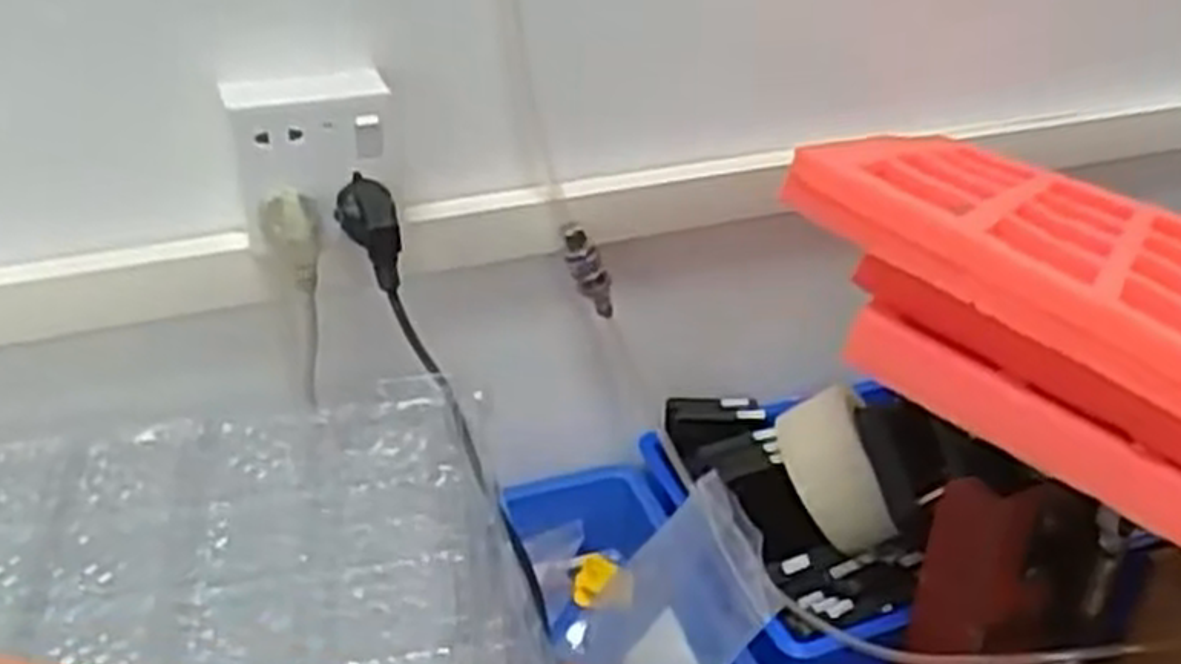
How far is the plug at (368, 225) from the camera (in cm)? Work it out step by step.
Endpoints: (338, 192), (400, 286)
Real size ≈ 6.2 cm
Apparent size = √((400 - 338)² + (286 - 192)²) = 113 px
Focal length ≈ 1190 px
Depth = focal length × real size / apparent size = 1190 × 6.2 / 113 = 65.3 cm
